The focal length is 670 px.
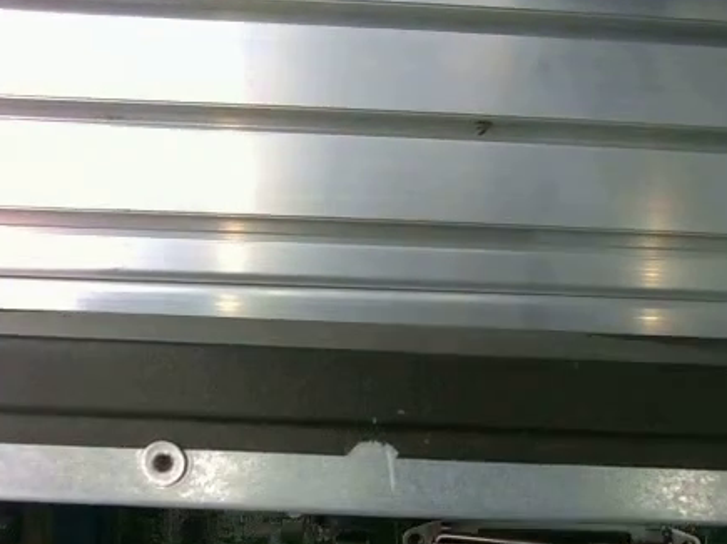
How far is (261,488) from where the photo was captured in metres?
0.073

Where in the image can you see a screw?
(161, 459)

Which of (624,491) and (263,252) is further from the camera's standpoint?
(263,252)

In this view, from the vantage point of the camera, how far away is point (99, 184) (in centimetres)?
25.9

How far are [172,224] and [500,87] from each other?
0.134 meters

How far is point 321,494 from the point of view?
0.073 meters

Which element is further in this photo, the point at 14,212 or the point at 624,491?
the point at 14,212

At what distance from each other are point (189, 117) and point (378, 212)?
7.8 centimetres

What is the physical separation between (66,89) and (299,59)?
8.6cm

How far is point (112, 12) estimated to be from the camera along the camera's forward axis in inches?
10.26

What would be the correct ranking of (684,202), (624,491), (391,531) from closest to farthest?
(624,491), (391,531), (684,202)

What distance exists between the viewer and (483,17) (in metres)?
0.255

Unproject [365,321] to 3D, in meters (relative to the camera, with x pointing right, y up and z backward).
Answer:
(0.001, -0.019, -0.254)

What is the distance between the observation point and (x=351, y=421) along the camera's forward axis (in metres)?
0.072

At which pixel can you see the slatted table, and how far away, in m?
(432, 72), 0.255 m

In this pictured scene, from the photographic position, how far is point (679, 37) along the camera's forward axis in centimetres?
25.0

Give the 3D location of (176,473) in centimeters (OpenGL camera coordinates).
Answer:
(-2.1, -2.2, -7.4)

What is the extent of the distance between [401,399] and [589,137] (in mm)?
208

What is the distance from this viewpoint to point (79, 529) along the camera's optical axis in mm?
220
